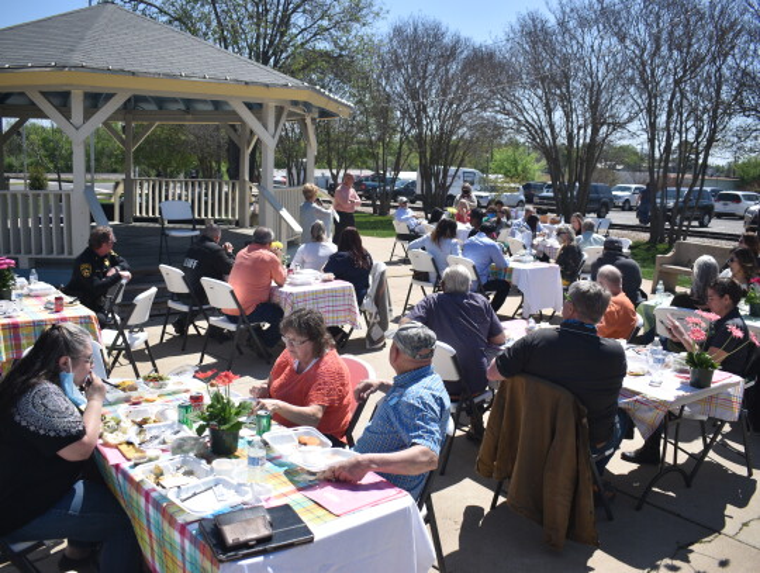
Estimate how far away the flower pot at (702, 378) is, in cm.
412.9
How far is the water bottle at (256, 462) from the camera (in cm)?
259.2
